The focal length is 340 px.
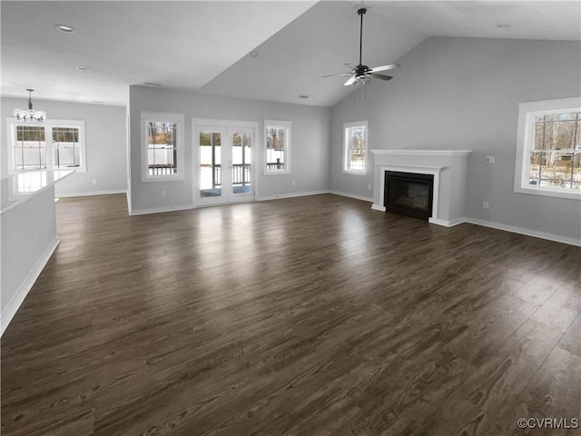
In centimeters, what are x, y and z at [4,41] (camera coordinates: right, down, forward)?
(-347, -215, 416)

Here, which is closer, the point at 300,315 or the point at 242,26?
the point at 300,315

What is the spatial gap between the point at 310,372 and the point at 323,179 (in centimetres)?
860

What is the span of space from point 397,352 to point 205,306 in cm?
168

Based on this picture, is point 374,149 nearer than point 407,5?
No

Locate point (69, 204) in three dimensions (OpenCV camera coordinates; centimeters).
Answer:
(-540, -32, 838)

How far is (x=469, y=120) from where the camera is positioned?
257 inches

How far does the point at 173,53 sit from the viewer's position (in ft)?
15.4

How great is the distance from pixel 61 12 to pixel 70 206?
5.86 meters

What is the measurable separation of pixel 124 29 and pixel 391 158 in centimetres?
535

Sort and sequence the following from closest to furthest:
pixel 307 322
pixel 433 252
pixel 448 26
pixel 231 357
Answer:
pixel 231 357, pixel 307 322, pixel 433 252, pixel 448 26

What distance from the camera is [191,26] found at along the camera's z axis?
384 cm

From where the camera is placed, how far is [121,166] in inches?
408

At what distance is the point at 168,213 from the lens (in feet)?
24.7

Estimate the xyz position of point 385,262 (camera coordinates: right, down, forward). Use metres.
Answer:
(1.19, 0.56, 4.28)

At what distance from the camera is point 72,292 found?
341 centimetres

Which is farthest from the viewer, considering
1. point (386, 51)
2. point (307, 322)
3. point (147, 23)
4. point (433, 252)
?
point (386, 51)

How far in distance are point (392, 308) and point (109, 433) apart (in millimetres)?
2294

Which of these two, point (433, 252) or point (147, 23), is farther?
point (433, 252)

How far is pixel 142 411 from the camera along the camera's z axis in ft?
6.09

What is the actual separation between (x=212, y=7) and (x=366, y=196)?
664 centimetres

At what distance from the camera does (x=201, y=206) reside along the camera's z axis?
27.1ft

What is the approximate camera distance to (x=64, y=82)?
6551 millimetres
